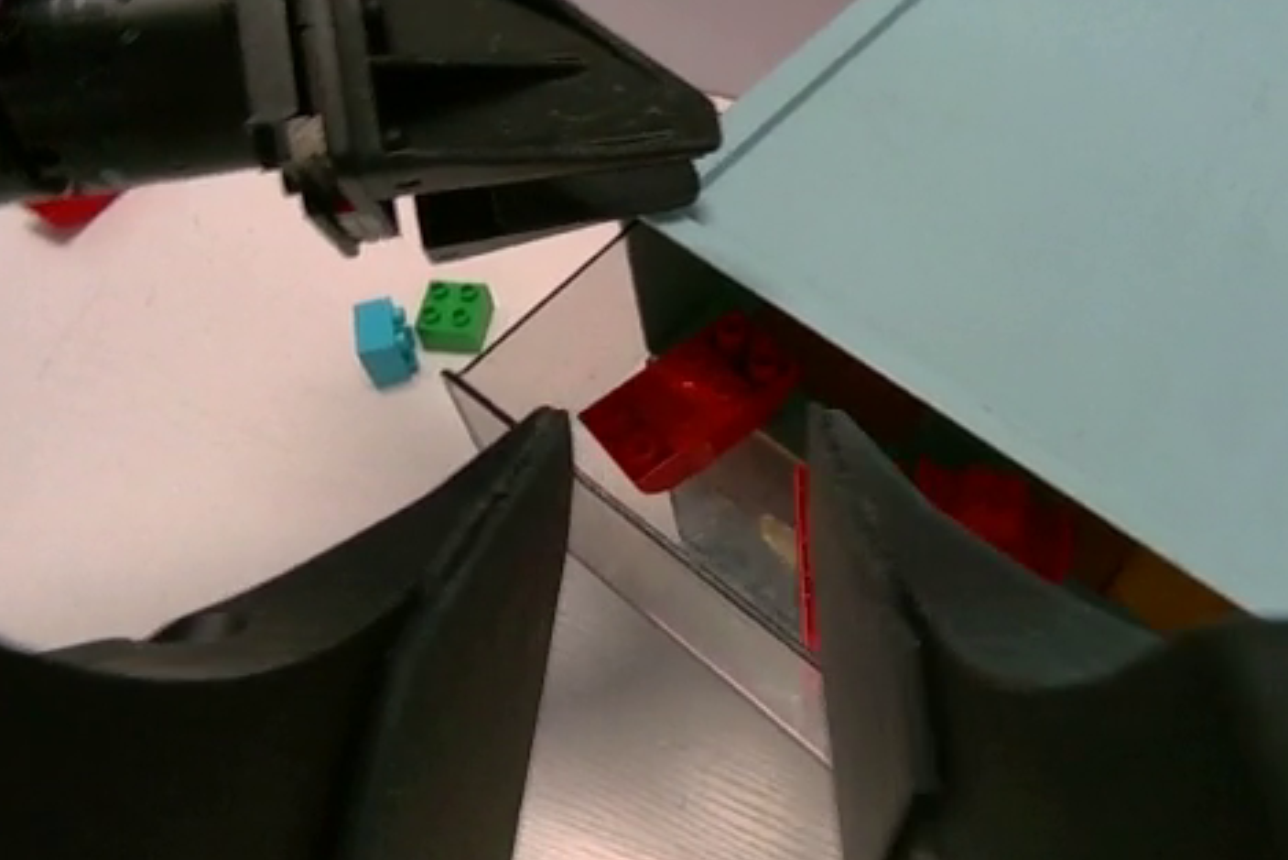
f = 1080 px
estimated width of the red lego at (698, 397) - 4cm.
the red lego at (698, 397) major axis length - 6cm.
